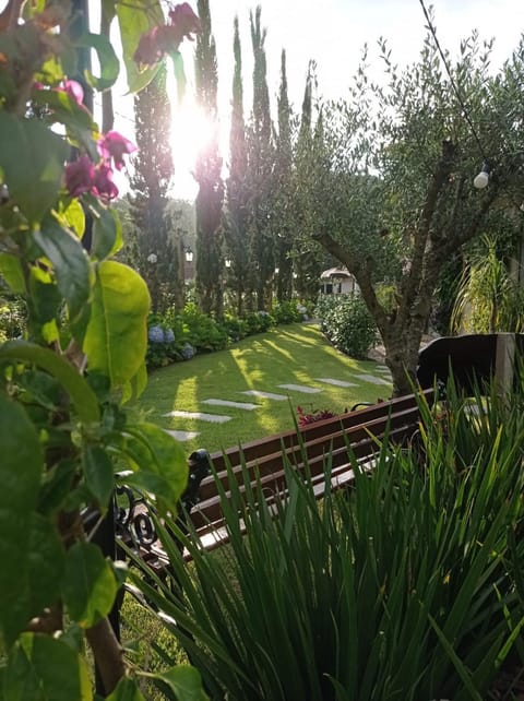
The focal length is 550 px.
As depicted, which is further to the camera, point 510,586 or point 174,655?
point 174,655

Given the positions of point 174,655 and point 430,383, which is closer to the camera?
point 174,655

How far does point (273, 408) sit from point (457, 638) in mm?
5621

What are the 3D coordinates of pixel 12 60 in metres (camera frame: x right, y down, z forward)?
(-0.19, -0.22, 0.43)

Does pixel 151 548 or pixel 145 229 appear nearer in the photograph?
pixel 151 548

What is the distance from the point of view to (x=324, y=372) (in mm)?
9531

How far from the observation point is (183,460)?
53 cm

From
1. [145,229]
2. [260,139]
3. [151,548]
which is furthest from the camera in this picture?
[260,139]

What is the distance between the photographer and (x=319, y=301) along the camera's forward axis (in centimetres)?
1700

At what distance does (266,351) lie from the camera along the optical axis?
12.4 m

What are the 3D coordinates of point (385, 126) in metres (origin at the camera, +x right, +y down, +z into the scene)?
(1.26, -2.29, 5.64)

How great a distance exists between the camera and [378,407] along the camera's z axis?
3.30 meters

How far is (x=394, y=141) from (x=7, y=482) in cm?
593

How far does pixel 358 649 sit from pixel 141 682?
1.52ft

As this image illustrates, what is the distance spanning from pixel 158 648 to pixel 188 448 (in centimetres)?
381

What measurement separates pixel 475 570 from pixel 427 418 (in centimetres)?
112

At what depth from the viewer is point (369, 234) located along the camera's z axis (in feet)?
19.5

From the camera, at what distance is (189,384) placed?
841 cm

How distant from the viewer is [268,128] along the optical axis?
2038 cm

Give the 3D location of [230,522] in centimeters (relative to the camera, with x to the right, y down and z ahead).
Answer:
(-7, 41, 131)

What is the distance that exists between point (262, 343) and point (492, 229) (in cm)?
844

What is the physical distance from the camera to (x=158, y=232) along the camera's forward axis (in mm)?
15844

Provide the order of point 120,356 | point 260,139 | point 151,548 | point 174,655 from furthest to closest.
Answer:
point 260,139 > point 174,655 > point 151,548 > point 120,356
